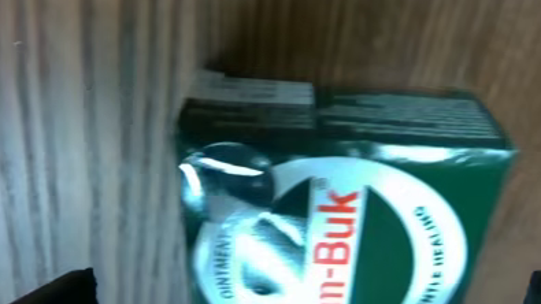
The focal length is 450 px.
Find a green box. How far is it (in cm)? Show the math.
Location: (344, 178)
Opposite edges: (182, 212), (484, 235)
Apparent size = sqrt((484 - 182)^2 + (235 - 212)^2) = 303 px
True size: about 6.0 cm
Depth = focal length * true size / apparent size = 450 * 6.0 / 303 = 8.9 cm
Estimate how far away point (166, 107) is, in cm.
10.1
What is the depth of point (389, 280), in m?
0.093
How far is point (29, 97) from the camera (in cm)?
10.0
